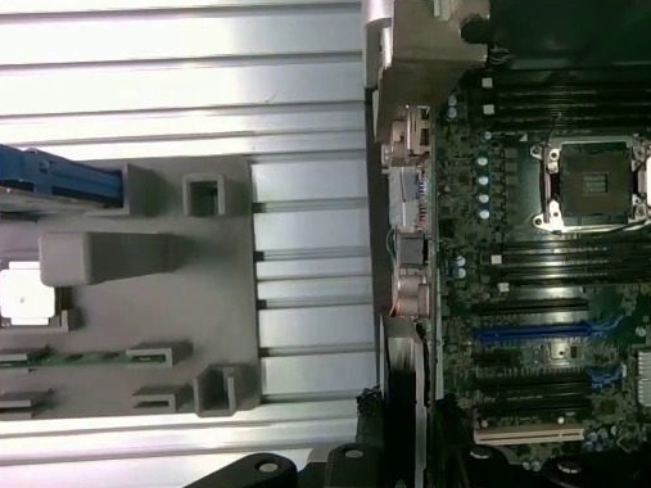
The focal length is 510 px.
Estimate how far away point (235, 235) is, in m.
0.411
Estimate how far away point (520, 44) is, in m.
0.336
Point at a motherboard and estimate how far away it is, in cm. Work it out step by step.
Pixel: (596, 197)
Edges: (595, 72), (595, 451)
Size in the image = 451 - 72 = 379 px
Physical size ≈ 30.4 cm
Depth = focal length × physical size / size in the image = 510 × 30.4 / 379 = 40.9 cm
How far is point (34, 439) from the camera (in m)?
0.418
